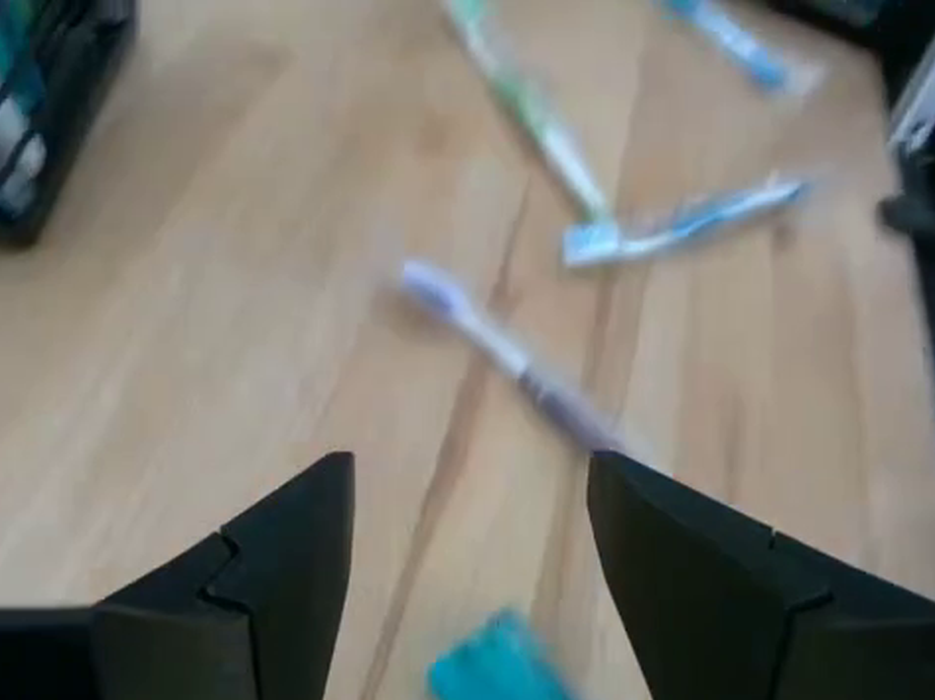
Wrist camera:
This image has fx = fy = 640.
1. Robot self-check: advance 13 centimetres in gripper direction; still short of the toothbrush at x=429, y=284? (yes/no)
yes
